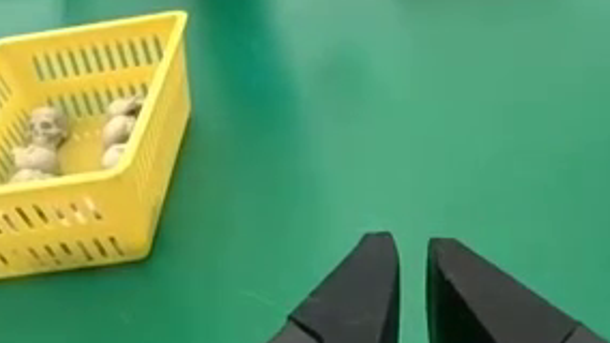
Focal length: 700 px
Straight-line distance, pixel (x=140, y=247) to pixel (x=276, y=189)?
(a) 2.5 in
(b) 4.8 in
a
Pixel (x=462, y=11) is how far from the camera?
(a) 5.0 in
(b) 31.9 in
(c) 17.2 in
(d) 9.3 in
c
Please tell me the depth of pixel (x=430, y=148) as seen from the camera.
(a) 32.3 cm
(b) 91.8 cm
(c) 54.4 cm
a
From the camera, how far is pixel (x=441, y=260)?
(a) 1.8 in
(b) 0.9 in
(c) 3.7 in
c
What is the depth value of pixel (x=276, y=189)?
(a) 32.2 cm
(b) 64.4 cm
a
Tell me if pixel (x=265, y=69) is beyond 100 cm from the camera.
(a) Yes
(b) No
b
